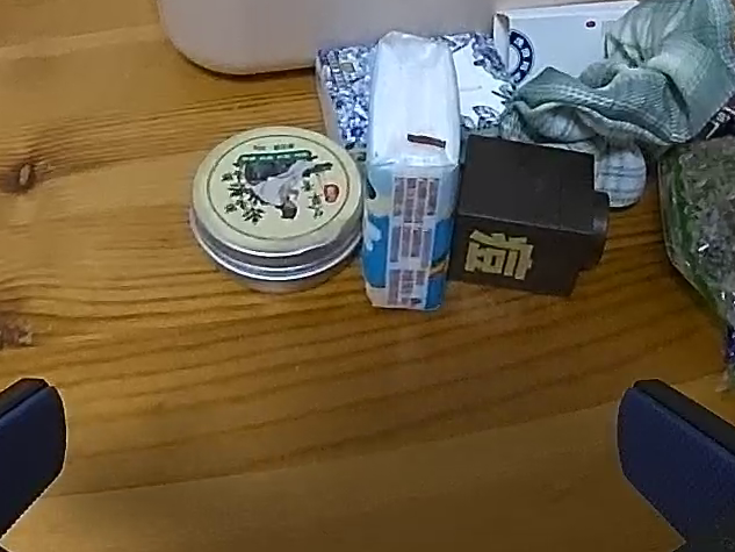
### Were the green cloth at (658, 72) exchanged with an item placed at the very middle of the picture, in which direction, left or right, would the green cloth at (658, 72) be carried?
Left

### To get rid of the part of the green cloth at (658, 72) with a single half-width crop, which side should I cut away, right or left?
Right

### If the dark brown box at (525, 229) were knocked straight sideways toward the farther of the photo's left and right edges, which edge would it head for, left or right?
Left

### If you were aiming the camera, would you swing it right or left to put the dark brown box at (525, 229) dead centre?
Right

